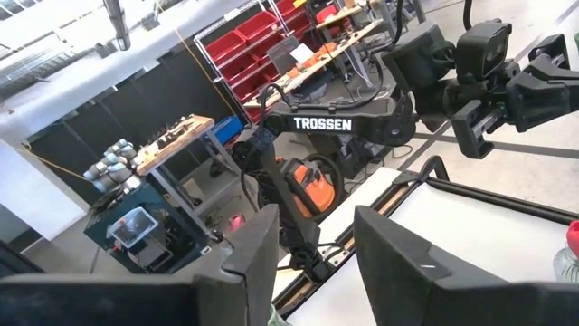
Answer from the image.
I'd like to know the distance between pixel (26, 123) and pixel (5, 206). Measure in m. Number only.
1.24

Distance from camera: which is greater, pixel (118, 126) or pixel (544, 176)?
pixel (118, 126)

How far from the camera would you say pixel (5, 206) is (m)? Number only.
4.10

